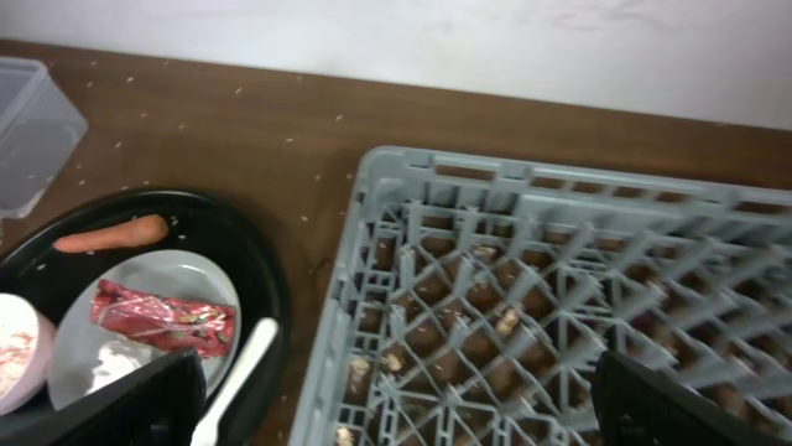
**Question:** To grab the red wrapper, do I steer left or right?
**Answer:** Left!

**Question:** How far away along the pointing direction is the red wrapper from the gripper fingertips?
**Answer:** 9.7 in or so.

